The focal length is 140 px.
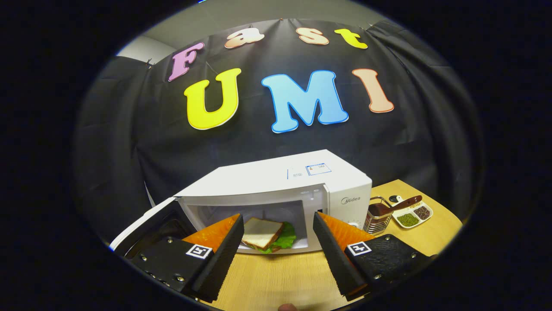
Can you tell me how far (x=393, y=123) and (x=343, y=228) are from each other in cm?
70.8

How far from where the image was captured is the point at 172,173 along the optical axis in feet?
1.930

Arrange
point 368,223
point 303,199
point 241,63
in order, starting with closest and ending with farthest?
point 303,199
point 368,223
point 241,63

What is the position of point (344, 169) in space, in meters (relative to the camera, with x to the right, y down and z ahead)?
(0.135, 0.025, 0.257)

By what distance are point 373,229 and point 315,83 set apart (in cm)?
65.0

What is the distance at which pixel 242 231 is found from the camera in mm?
128

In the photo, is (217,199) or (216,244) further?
(217,199)

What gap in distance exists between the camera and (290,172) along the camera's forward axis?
11.65 inches

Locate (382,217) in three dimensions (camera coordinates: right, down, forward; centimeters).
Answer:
(27.0, 17.4, 24.8)

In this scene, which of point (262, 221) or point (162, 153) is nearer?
point (262, 221)

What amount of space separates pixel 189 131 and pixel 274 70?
1.671 feet

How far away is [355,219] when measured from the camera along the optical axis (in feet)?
0.637

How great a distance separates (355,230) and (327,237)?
27 mm

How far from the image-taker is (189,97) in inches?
20.79

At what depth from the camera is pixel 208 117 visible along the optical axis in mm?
539

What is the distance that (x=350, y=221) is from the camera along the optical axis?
0.195 meters

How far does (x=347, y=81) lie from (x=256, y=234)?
763mm

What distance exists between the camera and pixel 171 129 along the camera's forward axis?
55.0 cm

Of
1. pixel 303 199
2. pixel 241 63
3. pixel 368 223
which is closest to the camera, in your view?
pixel 303 199

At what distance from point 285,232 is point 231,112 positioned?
534 mm

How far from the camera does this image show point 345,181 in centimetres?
19.9

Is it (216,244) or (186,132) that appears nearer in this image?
(216,244)

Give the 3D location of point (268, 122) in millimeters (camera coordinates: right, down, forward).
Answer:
(-38, -162, 542)
